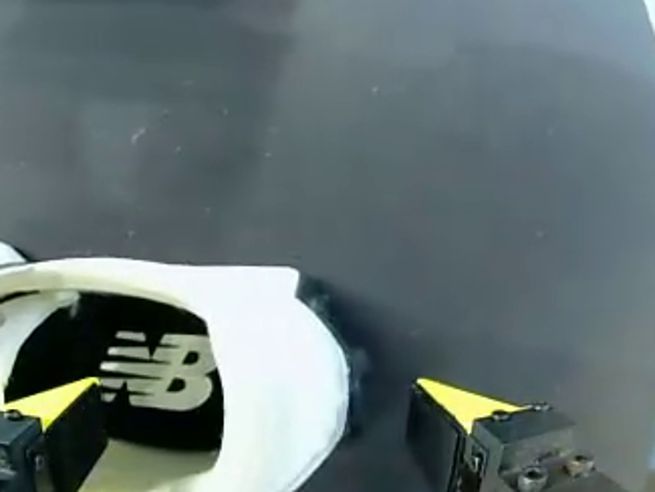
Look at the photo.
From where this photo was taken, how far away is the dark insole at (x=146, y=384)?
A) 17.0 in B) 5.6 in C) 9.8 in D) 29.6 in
B
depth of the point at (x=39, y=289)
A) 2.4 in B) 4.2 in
B
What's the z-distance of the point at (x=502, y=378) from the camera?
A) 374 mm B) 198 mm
B
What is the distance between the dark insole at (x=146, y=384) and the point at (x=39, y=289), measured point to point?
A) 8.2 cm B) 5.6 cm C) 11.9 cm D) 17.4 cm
B
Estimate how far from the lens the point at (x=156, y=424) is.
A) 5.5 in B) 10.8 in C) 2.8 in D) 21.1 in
A
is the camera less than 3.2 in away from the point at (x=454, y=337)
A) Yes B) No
B
